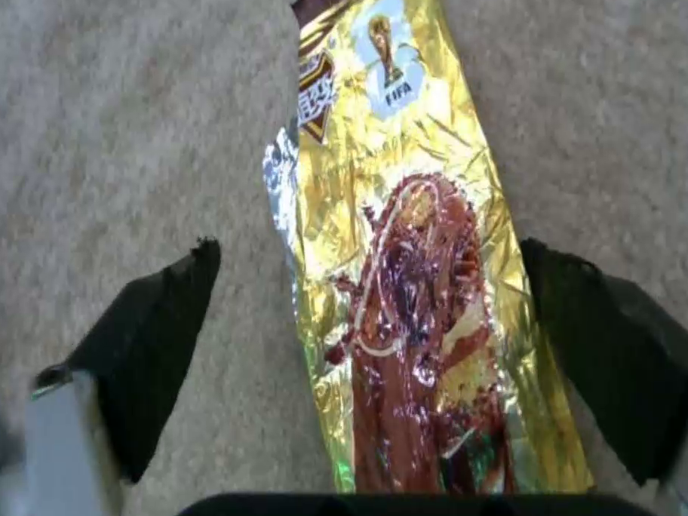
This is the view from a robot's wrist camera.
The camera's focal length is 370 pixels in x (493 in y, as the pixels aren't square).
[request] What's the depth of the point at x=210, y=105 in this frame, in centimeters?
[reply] roughly 16.4 centimeters
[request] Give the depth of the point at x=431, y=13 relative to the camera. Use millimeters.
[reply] roughly 129 millimeters
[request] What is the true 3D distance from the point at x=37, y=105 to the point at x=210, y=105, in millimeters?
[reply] roughly 120 millimeters
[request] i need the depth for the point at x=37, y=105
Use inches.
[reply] roughly 8.0 inches
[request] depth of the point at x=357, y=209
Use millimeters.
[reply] roughly 120 millimeters
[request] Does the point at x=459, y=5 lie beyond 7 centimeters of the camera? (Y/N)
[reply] Y
